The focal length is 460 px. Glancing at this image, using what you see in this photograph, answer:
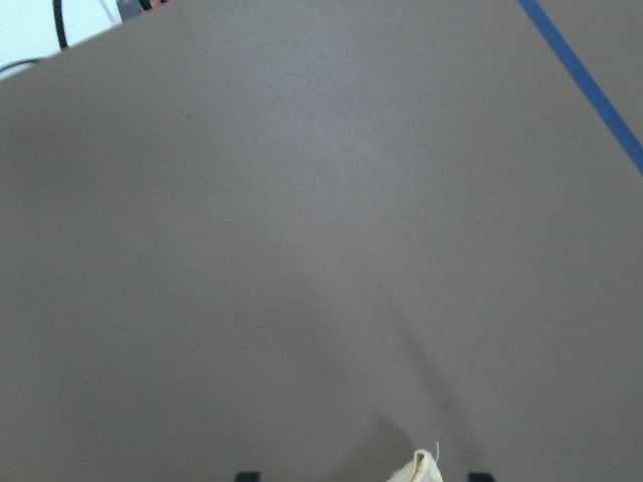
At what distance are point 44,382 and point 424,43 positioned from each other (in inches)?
11.05

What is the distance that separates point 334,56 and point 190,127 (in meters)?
0.09

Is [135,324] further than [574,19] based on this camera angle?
No

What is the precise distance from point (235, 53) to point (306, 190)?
0.322ft

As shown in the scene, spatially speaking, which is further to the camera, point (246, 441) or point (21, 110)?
point (21, 110)

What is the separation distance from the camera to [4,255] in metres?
0.26

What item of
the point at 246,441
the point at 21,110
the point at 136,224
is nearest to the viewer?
the point at 246,441

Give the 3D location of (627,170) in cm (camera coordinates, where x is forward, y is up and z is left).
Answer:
(25.1, 3.8, -16.5)

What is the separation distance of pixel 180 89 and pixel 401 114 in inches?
5.16

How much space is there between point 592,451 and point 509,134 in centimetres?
16.6

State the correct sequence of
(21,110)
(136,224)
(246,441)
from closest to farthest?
(246,441) < (136,224) < (21,110)

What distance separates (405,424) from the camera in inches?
8.81

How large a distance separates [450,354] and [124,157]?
21.0 cm

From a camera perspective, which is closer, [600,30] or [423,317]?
[423,317]

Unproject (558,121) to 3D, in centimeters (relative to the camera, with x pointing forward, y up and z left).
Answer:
(25.9, 6.6, -13.2)

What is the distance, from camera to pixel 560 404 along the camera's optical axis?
224 mm

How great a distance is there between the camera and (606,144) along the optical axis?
25.5 cm

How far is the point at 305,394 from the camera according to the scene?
0.23 meters

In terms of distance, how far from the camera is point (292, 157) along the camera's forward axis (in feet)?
0.86

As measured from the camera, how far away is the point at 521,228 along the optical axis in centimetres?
24.6

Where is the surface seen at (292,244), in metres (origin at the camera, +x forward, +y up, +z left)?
(0.250, -0.003, 0.016)

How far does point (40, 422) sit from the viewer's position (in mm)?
234

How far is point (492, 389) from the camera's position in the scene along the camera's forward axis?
0.745ft
